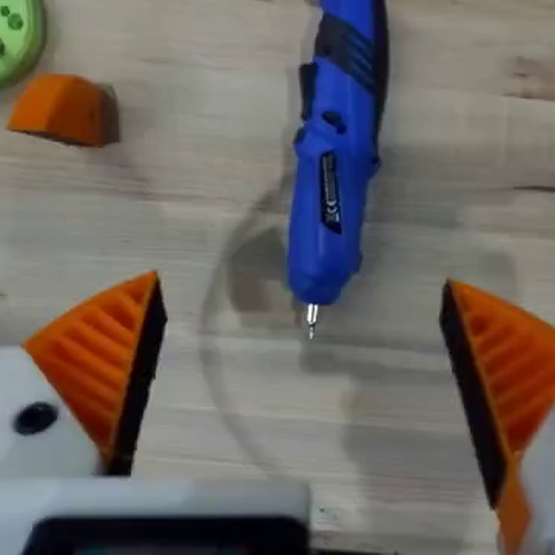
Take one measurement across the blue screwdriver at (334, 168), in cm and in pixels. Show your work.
Real span: about 5.0 cm
Edge pixels: (297, 166), (376, 171)
Apparent span = sqrt((376 - 297)^2 + (171 - 166)^2) = 79 px
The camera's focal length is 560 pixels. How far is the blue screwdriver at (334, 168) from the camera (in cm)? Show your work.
Distance from the camera = focal length * real span / apparent span = 560 * 5.0 / 79 = 35.4 cm
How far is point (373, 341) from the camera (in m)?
0.397
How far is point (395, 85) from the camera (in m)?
0.375
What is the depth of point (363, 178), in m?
0.350
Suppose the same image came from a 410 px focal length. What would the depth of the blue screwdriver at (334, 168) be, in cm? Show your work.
Distance from the camera = focal length * real span / apparent span = 410 * 5.0 / 79 = 25.9 cm
